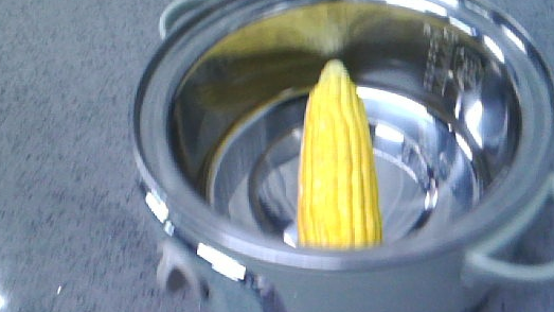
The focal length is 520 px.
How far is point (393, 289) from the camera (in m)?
0.252
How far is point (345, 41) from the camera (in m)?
0.378
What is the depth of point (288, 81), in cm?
39.5
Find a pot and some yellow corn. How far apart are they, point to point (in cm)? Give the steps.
Pot: at (454, 82), depth ~ 35.5 cm
Yellow corn: at (339, 214), depth ~ 29.7 cm
Difference in the image plane ~ 12.2 cm
Depth difference = 35.5 - 29.7 = 5.8 cm
Total distance = sqrt(difference in the image plane**2 + depth difference**2) = sqrt(12.2**2 + 5.8**2) = 13.5 cm
